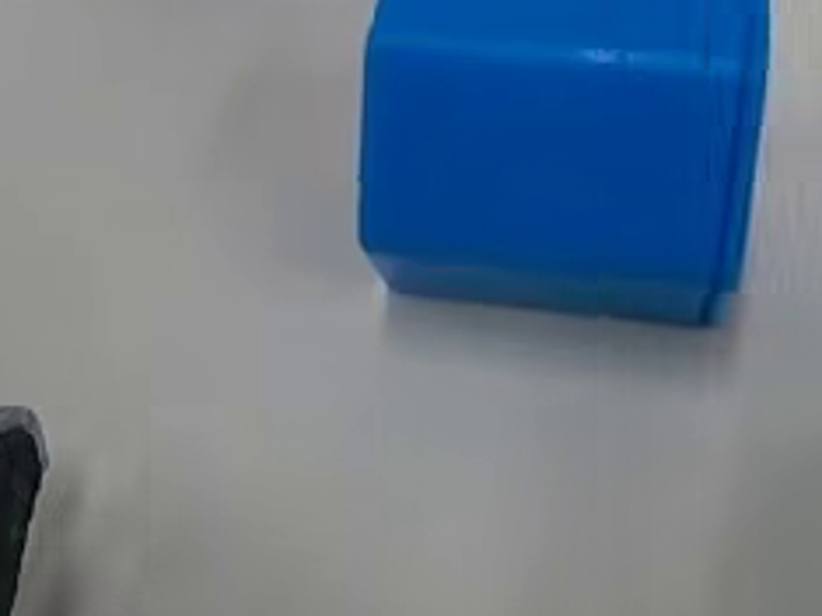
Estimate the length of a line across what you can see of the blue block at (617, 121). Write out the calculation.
Physical size ≈ 3.0 cm
Edge pixels: (360, 106), (762, 130)
Size in pixels = √((762 − 360)² + (130 − 106)²) = 403 px
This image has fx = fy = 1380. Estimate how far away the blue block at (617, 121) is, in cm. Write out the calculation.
Depth = focal length × physical size / size in pixels = 1380 × 3.0 / 403 = 10.3 cm
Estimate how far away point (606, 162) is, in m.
0.10
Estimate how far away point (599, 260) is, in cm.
10.9
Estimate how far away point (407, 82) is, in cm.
10.4
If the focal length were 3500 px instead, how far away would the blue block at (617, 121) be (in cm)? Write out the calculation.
Depth = focal length × physical size / size in pixels = 3500 × 3.0 / 403 = 26.1 cm
